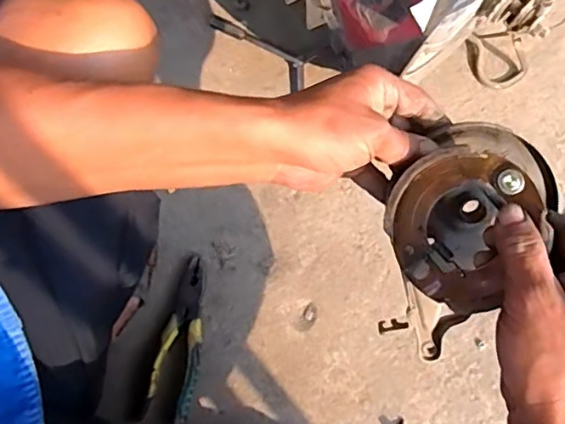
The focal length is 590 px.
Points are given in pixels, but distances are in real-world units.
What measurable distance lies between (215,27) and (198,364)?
42.6 cm

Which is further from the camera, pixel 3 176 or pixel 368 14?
pixel 368 14

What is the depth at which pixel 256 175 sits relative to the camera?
378 mm

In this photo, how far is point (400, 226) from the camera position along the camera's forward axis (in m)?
0.387

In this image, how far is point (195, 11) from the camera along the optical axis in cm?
79.1

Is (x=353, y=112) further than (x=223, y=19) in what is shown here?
No

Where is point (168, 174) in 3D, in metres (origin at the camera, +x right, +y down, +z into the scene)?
(-0.069, -0.024, 0.372)

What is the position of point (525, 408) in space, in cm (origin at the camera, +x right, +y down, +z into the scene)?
(12.8, 10.2, 30.7)

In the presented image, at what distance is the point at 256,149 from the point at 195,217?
15.41 inches

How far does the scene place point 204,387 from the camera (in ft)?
2.285

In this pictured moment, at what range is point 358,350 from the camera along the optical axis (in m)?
0.700

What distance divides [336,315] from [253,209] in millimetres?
162

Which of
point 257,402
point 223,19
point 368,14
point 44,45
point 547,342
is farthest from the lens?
point 223,19

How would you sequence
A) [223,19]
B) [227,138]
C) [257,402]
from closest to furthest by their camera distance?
[227,138] < [257,402] < [223,19]

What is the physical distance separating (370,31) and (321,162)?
0.548ft

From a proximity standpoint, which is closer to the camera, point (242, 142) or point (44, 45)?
point (242, 142)

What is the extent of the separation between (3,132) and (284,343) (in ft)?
1.457

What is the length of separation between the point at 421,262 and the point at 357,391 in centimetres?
35.5

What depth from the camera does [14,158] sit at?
1.145 ft

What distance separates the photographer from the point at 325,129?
352 millimetres

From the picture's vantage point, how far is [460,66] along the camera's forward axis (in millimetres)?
762

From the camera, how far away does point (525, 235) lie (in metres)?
0.331

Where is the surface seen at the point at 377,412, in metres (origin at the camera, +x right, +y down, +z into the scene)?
(0.110, 0.226, 0.682)
